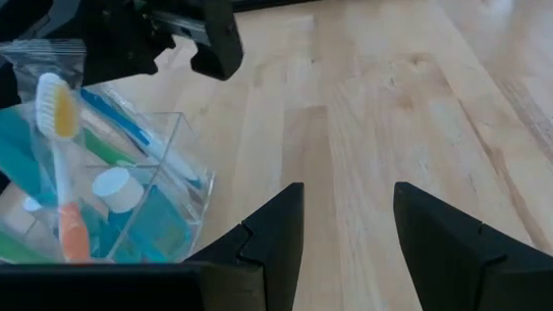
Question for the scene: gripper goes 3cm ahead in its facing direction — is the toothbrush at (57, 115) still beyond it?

yes

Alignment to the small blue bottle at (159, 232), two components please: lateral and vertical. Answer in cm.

Just 12.3cm left and 8.9cm down.

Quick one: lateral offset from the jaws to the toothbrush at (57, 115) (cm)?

Something like 12.9cm left.

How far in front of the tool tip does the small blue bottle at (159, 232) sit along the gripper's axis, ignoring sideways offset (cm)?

Estimated 9.9cm.

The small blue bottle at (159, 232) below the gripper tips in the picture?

Yes.

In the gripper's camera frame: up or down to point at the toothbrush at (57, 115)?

Go up to aim at the toothbrush at (57, 115).

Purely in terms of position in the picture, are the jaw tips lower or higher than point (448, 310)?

The jaw tips are higher in the picture.

